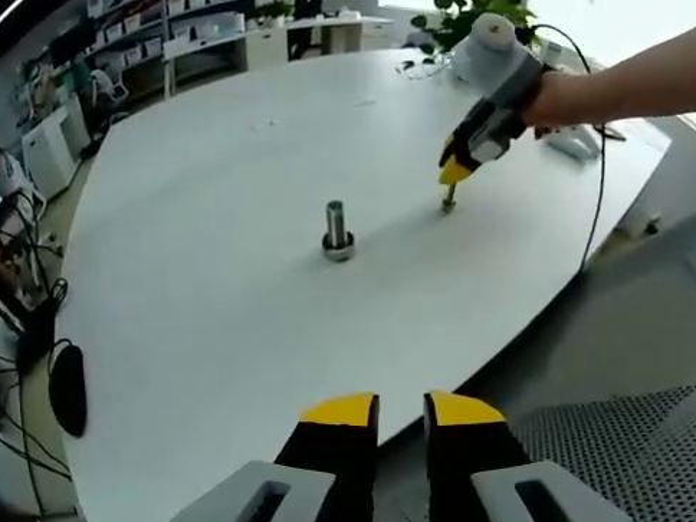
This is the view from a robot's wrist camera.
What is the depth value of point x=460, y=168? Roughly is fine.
I'd estimate 31 cm.
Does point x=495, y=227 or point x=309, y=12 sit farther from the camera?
Point x=309, y=12 is farther.
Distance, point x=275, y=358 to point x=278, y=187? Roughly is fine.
About 26 cm.
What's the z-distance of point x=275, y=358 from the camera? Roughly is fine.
It's 27 cm away.
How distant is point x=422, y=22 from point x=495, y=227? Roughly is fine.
About 84 cm apart.
